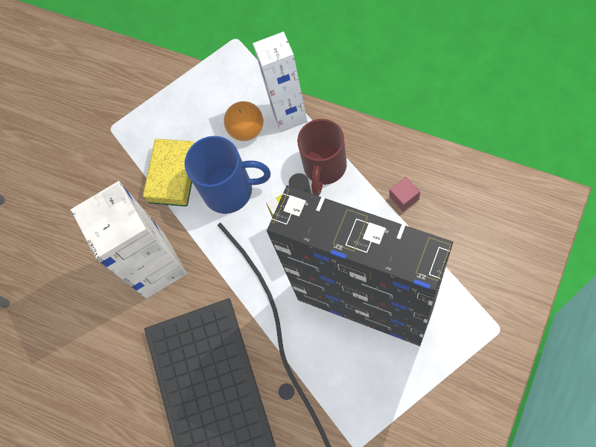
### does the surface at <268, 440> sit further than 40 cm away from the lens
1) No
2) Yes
2

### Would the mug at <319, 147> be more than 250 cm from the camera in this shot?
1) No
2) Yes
1

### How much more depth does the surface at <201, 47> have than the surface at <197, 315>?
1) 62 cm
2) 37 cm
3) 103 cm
3

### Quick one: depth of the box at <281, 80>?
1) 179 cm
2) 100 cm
2

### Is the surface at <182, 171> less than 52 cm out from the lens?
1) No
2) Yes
1

